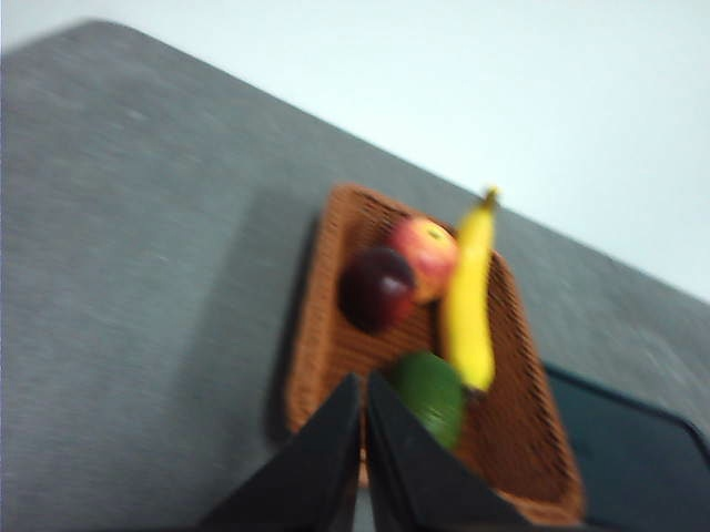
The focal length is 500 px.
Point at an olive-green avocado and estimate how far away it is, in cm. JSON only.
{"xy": [430, 394], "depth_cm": 31.5}
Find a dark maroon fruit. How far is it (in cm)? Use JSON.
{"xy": [375, 287], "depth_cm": 37.5}
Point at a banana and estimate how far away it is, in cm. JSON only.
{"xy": [470, 297], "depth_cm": 43.3}
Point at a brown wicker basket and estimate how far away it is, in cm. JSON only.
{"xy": [521, 442], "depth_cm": 35.3}
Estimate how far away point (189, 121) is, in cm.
54.1
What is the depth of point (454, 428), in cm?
31.1
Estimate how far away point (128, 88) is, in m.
0.531
